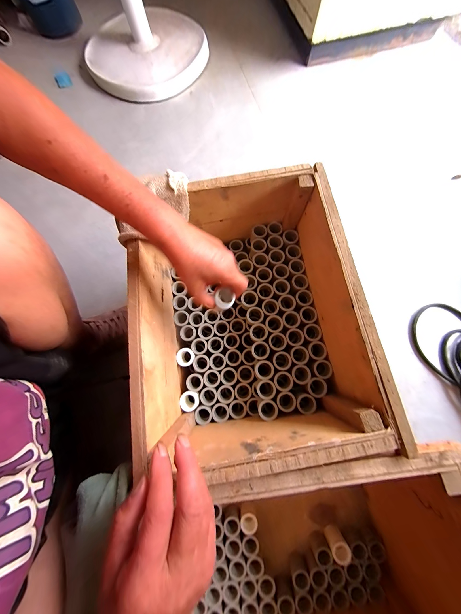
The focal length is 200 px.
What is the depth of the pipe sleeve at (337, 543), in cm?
38.3
